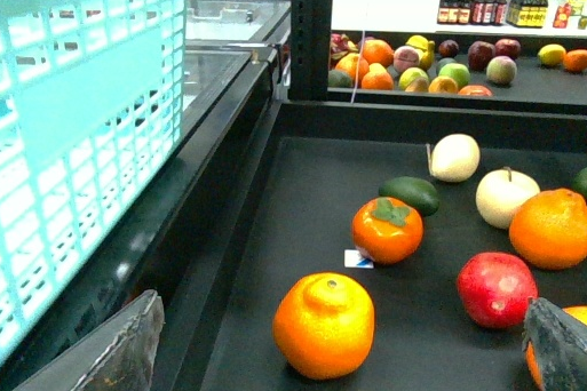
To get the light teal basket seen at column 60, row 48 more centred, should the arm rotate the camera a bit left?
yes
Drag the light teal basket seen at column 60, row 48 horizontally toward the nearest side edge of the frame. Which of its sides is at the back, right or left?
right
